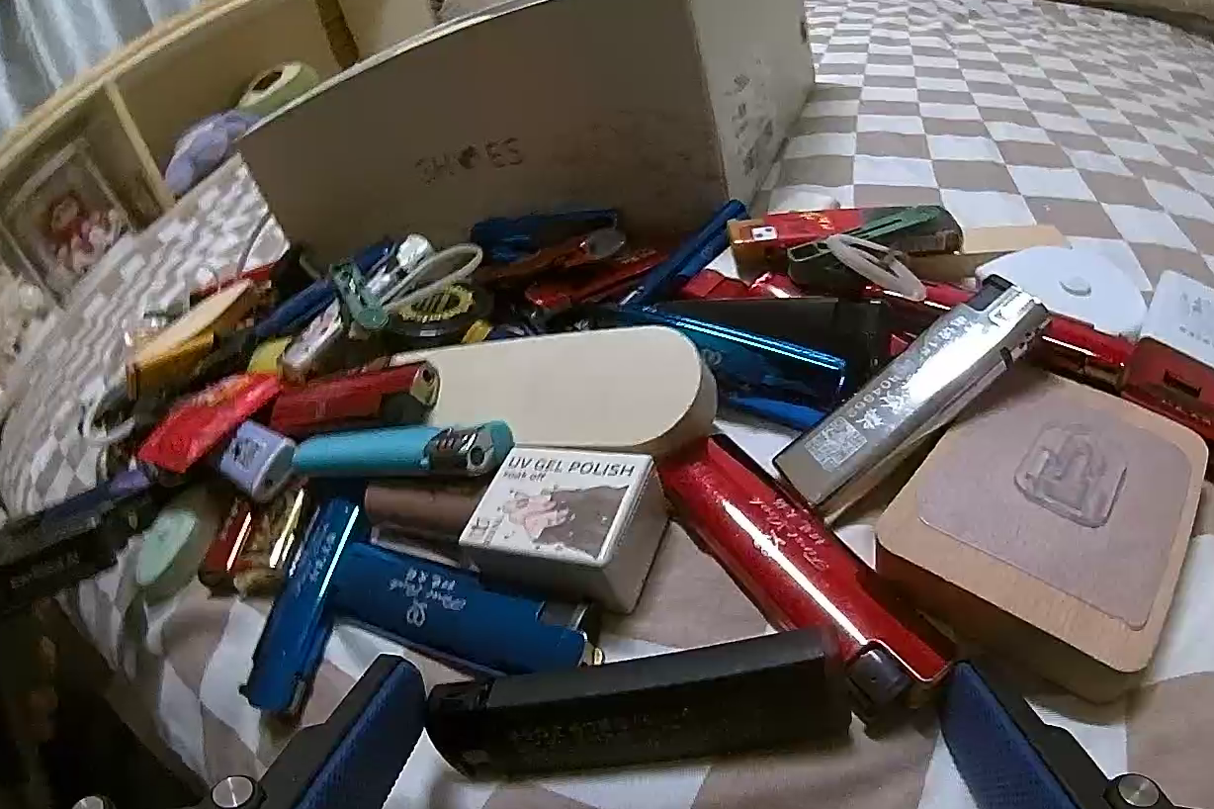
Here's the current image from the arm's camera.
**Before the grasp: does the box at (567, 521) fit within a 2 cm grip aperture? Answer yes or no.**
No.

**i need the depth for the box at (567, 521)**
Looks like 127 mm.

